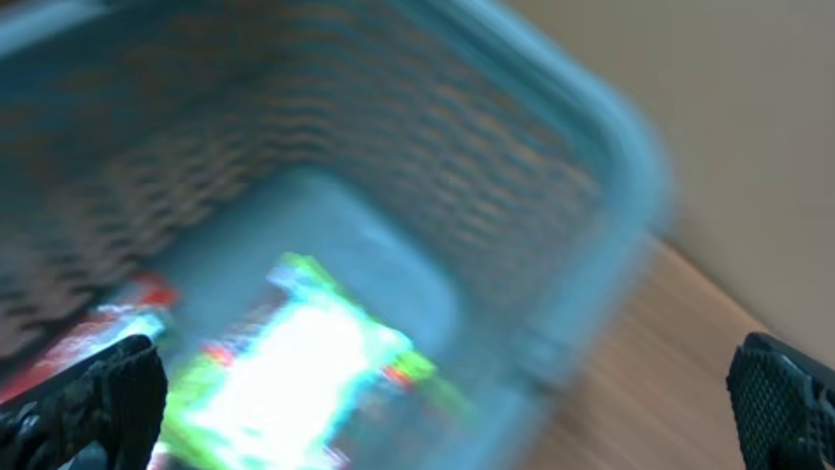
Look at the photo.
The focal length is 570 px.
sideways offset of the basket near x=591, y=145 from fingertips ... right 8.3 cm
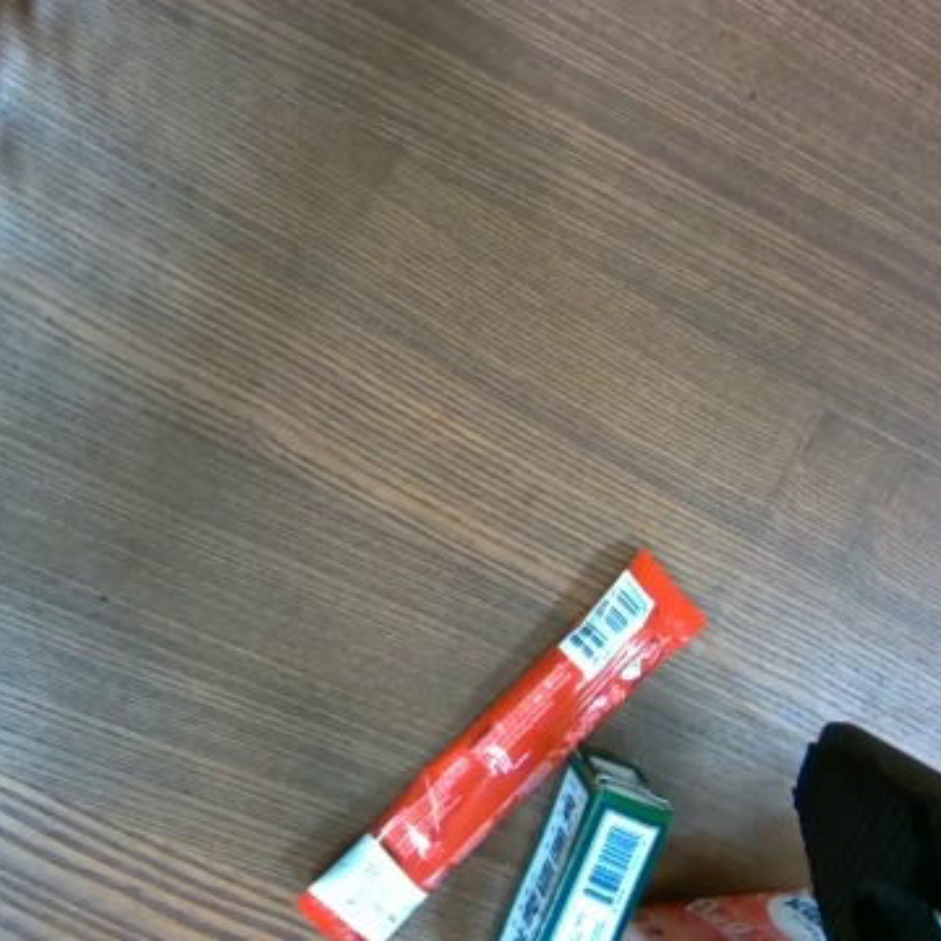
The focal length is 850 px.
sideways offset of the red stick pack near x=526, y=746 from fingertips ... right 4.6 cm
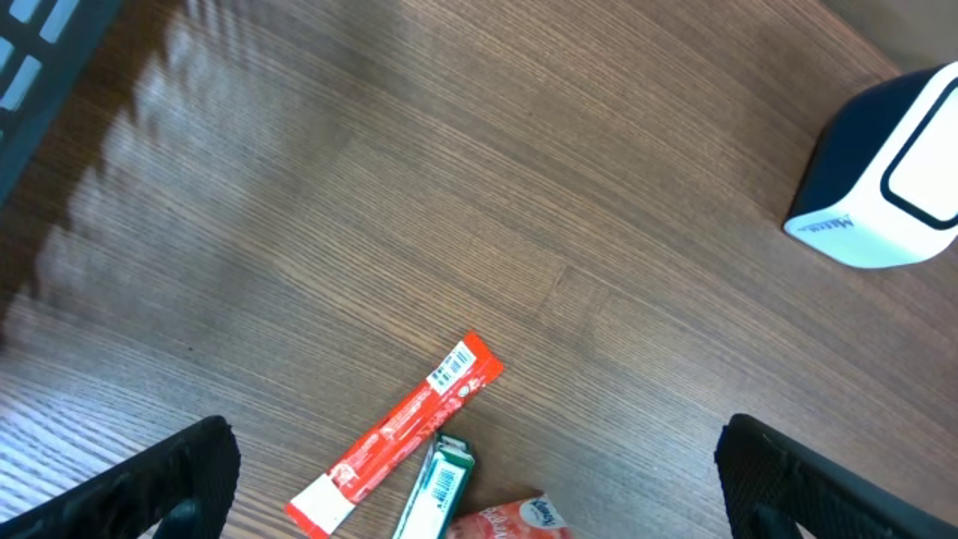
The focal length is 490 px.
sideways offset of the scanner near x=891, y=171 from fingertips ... right 26.2 cm
